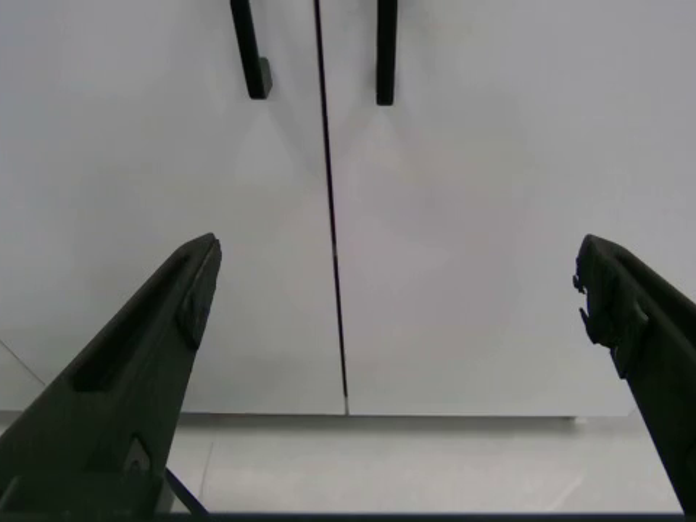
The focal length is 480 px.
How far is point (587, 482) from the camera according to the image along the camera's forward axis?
58.8 cm

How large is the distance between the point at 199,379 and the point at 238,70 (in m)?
0.401

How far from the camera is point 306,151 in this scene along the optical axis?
1.105 ft

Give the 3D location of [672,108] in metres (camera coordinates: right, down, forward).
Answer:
(0.207, -0.098, 0.291)

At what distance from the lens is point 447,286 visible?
0.419 metres

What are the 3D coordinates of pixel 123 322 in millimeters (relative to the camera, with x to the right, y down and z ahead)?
(-41, 11, 89)

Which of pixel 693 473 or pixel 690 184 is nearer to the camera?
pixel 693 473

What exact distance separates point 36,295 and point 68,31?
0.987ft

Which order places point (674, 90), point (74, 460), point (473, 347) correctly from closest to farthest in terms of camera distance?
point (74, 460), point (674, 90), point (473, 347)

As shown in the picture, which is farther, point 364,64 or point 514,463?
point 514,463

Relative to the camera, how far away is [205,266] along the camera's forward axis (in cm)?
11.1

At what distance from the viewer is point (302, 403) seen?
23.83 inches

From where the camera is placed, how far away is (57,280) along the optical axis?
1.531 ft

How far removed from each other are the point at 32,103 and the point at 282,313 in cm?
26.1

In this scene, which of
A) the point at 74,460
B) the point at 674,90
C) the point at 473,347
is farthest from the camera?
the point at 473,347

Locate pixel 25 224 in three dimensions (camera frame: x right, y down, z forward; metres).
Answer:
(-0.273, -0.031, 0.411)

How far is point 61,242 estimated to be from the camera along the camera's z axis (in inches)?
16.75

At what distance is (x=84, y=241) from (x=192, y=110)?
7.12 inches

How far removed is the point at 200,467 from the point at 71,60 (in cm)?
51.7

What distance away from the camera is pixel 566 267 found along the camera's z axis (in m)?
0.393

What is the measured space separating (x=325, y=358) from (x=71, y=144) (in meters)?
0.313

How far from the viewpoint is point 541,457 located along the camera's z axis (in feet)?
1.993
